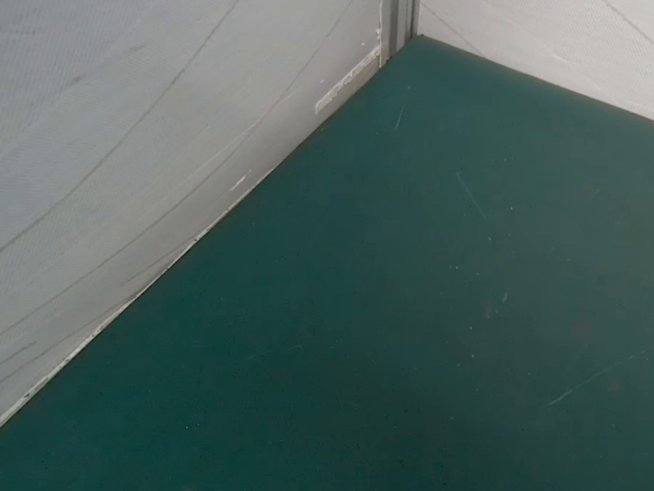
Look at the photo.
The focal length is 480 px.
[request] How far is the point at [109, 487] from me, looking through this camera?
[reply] 0.256 m, roughly.
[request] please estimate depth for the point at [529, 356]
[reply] Roughly 0.273 m from the viewpoint.
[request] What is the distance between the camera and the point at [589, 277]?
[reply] The camera is 0.305 m from the point at [589, 277].
